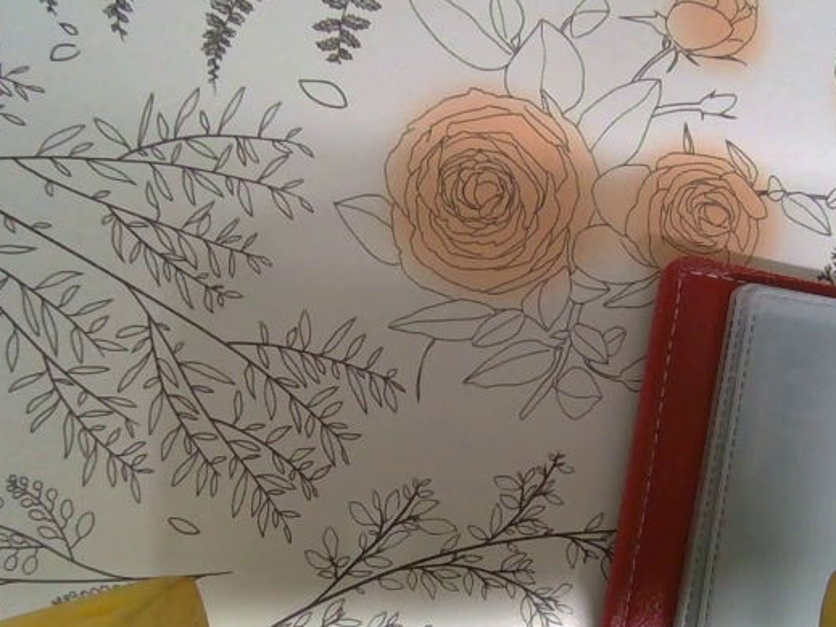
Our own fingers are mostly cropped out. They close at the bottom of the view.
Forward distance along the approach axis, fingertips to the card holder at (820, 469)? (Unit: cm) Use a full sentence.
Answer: In the pointing direction, the distance still to close between the jaws and the card holder at (820, 469) is 3.2 centimetres.
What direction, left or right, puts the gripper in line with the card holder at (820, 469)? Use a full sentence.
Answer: Relative to the gripper, the card holder at (820, 469) is on the right.
